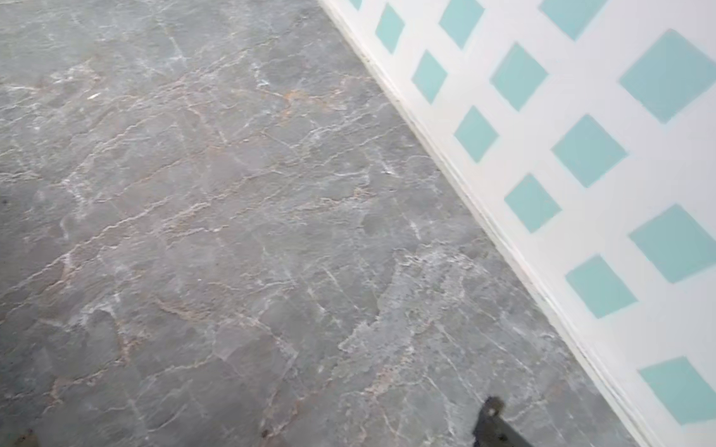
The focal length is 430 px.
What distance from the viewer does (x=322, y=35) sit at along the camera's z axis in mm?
344

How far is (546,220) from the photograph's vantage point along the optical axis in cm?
31.6

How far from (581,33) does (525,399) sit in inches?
7.34

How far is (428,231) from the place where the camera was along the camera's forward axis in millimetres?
272

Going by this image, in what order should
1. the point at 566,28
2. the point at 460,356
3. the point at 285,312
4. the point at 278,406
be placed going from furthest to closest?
the point at 566,28 → the point at 460,356 → the point at 285,312 → the point at 278,406

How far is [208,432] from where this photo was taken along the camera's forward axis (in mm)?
169

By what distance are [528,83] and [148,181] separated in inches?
9.60

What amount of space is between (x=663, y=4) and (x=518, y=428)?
7.83 inches

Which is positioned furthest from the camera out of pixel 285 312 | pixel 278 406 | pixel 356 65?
pixel 356 65

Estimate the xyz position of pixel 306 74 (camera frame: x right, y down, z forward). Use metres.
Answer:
(-0.039, -0.101, 0.313)

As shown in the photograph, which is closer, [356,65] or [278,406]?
[278,406]

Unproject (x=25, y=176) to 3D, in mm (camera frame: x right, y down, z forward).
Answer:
(-179, -24, 195)

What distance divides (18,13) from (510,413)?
1.245 ft

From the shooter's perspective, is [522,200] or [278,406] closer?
[278,406]

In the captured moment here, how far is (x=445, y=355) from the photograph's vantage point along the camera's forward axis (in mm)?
231

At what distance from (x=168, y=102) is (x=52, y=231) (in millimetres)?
108

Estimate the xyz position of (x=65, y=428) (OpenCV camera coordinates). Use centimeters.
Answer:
(-11.7, 7.8, 14.9)

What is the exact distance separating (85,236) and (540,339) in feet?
0.809

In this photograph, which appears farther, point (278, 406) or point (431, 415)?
point (431, 415)

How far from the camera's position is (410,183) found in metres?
0.289

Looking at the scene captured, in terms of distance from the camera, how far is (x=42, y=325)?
6.42 inches

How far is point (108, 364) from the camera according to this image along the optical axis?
0.546 ft

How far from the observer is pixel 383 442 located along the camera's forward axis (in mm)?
195
